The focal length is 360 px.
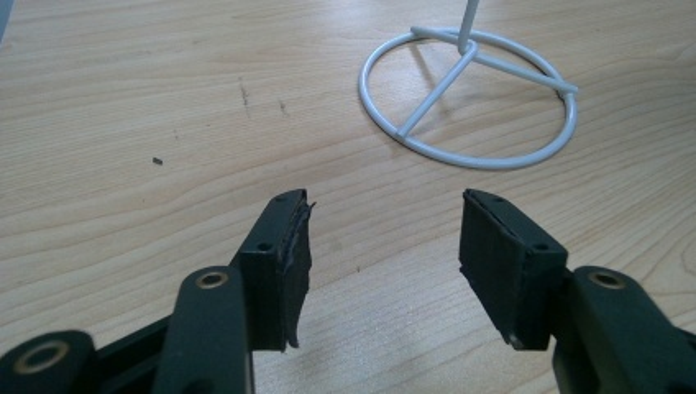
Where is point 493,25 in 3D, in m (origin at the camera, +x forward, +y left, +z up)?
(0.283, -0.116, 0.137)

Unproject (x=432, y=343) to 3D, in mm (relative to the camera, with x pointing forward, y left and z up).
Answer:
(139, -33, -57)

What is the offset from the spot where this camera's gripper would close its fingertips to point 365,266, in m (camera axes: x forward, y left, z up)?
(0.046, 0.002, -0.029)

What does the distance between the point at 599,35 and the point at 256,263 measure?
0.329 metres

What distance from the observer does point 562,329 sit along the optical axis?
70 mm

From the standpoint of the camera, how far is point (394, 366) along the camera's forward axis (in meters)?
0.134

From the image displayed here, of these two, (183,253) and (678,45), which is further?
(678,45)

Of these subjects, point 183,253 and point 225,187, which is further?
point 225,187

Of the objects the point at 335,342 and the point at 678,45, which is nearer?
the point at 335,342

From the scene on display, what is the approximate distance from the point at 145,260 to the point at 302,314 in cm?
7.6

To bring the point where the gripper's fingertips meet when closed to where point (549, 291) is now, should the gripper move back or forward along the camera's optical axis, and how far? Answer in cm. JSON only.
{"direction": "back", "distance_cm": 3.9}

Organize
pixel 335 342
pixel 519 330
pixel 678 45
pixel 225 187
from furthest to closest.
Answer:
1. pixel 678 45
2. pixel 225 187
3. pixel 335 342
4. pixel 519 330

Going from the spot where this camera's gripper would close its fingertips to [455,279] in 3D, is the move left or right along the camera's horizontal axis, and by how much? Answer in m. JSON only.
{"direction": "right", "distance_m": 0.037}

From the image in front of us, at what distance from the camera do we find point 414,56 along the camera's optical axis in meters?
0.254

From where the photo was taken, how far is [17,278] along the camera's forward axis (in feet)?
0.497

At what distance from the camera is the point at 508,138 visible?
208 millimetres

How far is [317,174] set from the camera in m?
0.188

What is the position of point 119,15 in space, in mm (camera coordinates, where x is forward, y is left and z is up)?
(279, 181, 144)

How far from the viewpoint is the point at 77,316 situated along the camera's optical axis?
0.143 meters

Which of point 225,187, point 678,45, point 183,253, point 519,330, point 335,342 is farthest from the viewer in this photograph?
point 678,45

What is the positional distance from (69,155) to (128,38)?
11.7cm

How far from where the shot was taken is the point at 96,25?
270 mm

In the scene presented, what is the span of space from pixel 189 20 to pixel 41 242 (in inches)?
7.76

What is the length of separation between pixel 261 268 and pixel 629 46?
33.0cm

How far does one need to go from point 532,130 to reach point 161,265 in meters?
0.212

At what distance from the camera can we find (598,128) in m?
0.214

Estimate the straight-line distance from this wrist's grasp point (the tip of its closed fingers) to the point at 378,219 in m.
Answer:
0.062
